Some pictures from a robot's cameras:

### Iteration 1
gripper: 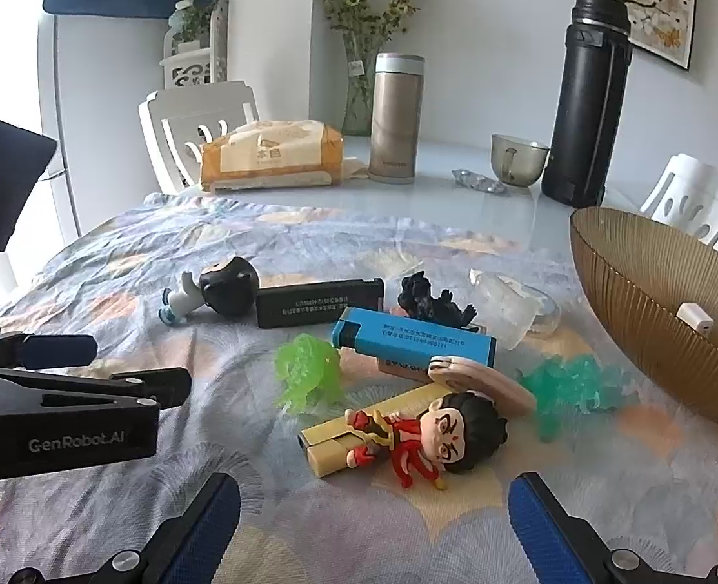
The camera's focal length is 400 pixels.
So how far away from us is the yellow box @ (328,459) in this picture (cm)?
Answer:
15.1 centimeters.
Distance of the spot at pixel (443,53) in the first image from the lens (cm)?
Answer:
90.2 centimeters.
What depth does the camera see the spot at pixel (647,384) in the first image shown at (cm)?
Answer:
21.3 centimeters.

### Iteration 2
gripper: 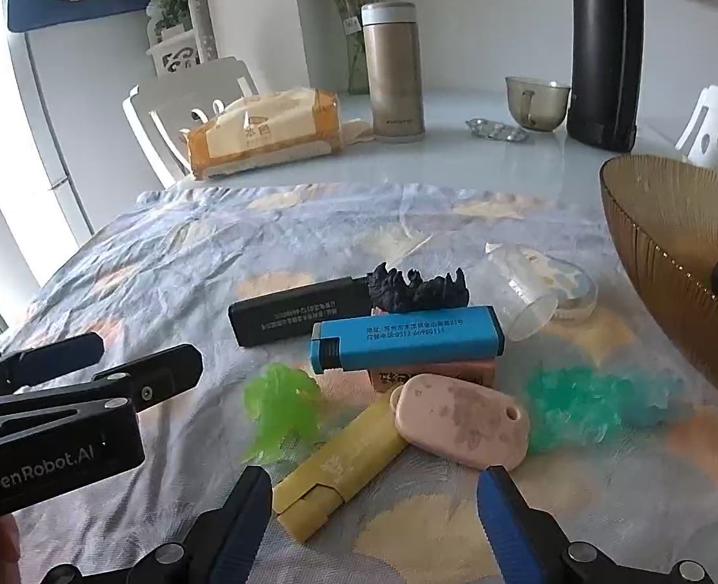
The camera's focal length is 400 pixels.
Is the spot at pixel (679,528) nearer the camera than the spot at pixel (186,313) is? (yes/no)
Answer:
Yes.
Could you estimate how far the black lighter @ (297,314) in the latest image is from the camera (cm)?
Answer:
20.9 centimeters.
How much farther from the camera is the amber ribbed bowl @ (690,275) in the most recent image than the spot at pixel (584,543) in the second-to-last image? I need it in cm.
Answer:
4.6 centimeters.

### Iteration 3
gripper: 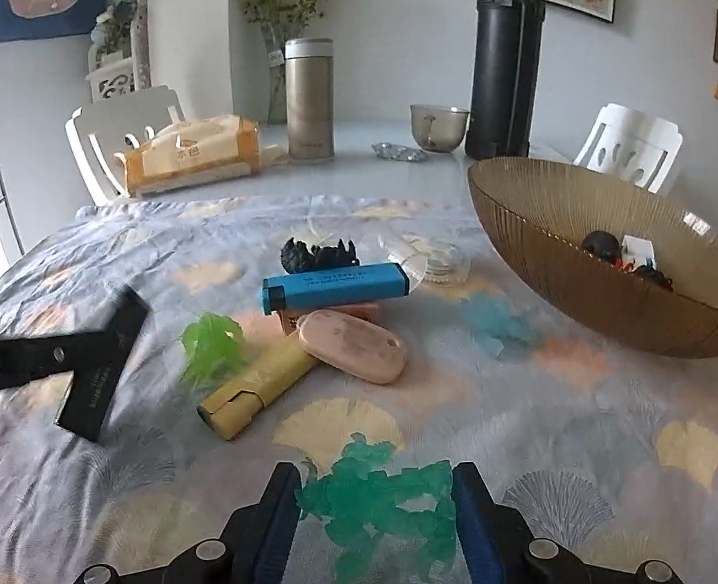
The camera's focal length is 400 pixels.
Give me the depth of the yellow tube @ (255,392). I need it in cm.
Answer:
17.4 centimeters.
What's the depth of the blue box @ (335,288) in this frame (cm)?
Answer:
21.3 centimeters.
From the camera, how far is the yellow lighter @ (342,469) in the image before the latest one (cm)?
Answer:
13.6 centimeters.

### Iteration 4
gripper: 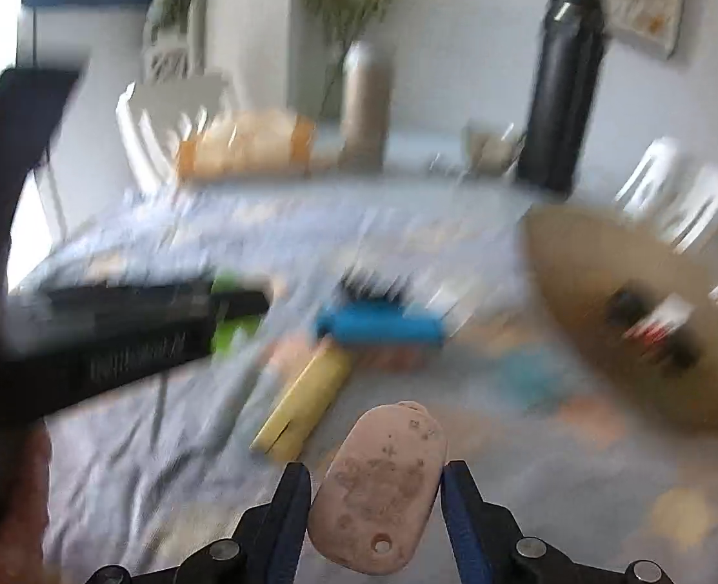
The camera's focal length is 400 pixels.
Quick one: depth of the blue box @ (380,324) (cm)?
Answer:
22.9 centimeters.
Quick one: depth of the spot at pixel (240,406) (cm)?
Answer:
21.0 centimeters.
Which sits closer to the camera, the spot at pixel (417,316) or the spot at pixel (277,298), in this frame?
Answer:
The spot at pixel (417,316).
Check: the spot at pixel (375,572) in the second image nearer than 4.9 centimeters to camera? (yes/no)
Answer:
No.
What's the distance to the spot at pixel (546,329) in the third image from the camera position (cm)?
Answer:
23.4 centimeters.
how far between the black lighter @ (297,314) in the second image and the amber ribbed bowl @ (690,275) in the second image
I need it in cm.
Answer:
18.6 centimeters.
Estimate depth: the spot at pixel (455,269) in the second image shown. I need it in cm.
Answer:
24.9 centimeters.
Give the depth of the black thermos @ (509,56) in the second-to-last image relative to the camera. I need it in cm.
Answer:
50.8 centimeters.
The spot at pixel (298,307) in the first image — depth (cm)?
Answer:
24.5 centimeters.
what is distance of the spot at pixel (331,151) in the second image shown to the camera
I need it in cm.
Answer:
47.4 centimeters.
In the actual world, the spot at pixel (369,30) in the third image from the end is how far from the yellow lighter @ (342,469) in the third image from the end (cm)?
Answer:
49.7 centimeters.
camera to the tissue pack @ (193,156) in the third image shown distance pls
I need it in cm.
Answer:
48.7 centimeters.
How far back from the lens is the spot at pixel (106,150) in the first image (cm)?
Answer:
92.2 centimeters.
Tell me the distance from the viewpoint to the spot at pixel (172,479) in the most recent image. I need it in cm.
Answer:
16.7 centimeters.
